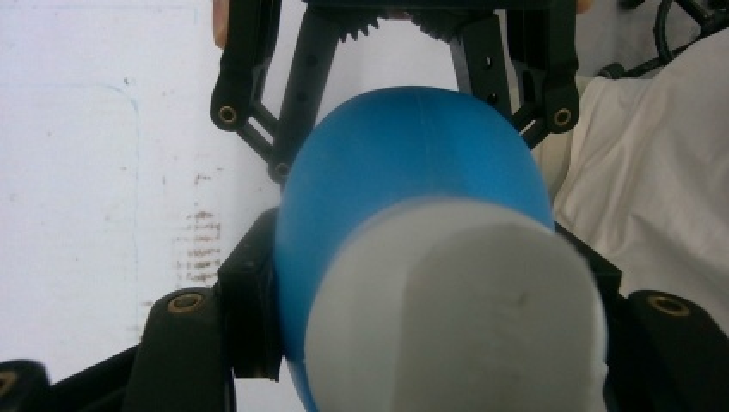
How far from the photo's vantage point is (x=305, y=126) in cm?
11.3

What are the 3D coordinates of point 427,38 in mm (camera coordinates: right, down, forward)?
(56, -149, 331)

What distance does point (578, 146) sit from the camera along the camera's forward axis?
1.380 feet

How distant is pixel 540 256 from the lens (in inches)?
2.25

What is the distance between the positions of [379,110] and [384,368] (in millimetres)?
53

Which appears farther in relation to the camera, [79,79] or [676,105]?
[676,105]

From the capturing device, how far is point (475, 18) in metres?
0.09

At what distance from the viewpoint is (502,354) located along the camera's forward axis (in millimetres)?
57

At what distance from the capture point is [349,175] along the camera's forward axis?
0.07 meters

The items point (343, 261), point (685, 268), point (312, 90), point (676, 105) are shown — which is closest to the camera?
point (343, 261)

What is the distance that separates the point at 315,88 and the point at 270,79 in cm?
25.2

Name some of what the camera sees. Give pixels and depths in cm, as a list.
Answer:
- white cap (456, 309): 5.7 cm
- blue shoulder (413, 155): 7.3 cm

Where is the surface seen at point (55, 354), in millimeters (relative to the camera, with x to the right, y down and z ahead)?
(-277, 133, 332)

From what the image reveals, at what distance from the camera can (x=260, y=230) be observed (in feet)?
0.31

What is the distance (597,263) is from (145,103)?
0.38 m

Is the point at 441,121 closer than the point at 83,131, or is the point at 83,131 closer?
the point at 441,121

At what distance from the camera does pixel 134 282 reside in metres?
0.33

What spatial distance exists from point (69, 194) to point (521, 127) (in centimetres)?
38.7
